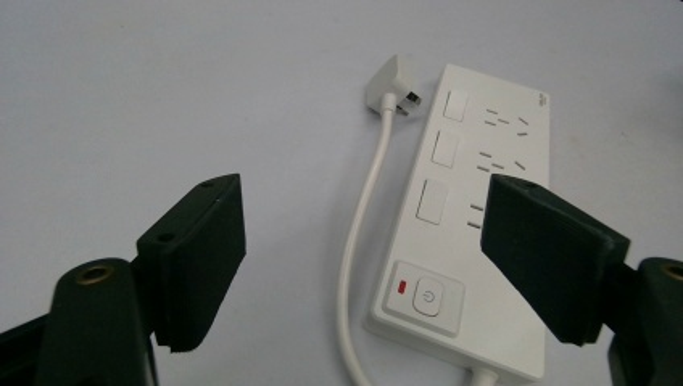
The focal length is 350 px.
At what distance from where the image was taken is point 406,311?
0.17 metres

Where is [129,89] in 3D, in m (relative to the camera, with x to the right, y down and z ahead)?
(-0.160, -0.079, 0.263)

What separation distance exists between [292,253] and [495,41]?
0.29 metres

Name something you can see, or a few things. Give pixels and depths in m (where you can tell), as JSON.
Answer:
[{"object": "red-marked switch", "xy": [427, 299], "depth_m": 0.172}, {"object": "plug", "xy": [390, 89], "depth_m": 0.249}, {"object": "power strip", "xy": [474, 225]}]

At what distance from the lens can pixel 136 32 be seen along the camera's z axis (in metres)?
0.30

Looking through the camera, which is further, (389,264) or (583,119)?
(583,119)

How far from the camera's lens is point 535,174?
0.726ft

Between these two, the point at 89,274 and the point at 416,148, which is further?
the point at 416,148

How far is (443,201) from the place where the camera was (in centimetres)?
20.6

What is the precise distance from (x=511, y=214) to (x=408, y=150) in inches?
6.57

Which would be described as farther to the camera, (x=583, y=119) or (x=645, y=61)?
(x=645, y=61)

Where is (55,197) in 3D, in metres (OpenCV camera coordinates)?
(-0.174, 0.002, 0.211)

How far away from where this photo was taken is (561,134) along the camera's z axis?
28.0 cm

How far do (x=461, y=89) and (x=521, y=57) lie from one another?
117 mm

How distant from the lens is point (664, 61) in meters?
0.35

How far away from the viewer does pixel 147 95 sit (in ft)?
0.86

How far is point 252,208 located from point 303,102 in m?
0.10

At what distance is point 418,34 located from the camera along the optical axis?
333 mm
